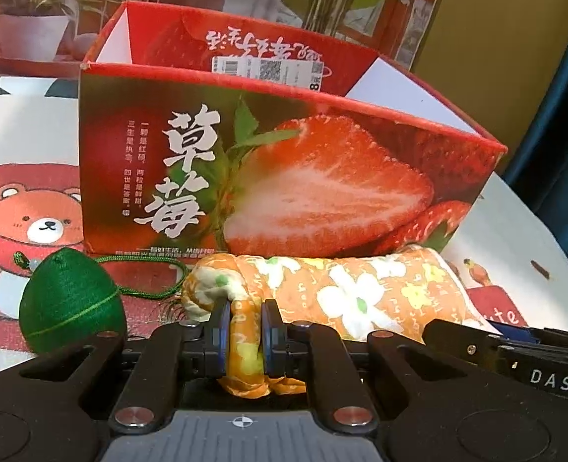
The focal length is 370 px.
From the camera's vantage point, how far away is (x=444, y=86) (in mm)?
670

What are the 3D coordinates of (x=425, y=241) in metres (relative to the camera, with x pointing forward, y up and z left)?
(0.306, -0.010, -0.123)

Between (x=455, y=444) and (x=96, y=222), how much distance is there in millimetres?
210

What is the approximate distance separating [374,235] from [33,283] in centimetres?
23.0

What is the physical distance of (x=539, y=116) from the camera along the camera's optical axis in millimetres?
588

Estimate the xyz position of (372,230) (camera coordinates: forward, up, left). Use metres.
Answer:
(0.273, 0.000, -0.066)

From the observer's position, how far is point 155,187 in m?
0.20

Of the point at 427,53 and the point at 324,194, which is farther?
the point at 427,53

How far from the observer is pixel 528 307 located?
1.063ft

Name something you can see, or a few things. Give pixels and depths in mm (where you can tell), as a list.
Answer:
- green egg-shaped pouch [74,299]: 132 mm
- orange flowered cloth roll [354,291]
- open strawberry box [280,172]: 212 mm

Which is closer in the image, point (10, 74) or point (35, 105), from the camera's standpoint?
point (35, 105)

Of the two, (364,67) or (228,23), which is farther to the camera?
(364,67)

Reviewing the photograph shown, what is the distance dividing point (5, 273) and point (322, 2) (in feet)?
2.00

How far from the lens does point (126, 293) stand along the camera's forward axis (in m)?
0.21

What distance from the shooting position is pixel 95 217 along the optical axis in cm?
19.9

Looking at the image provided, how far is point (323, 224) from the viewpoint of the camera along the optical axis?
0.829 ft

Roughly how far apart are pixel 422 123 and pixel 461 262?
186 millimetres

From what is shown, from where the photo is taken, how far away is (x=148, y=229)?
216 mm
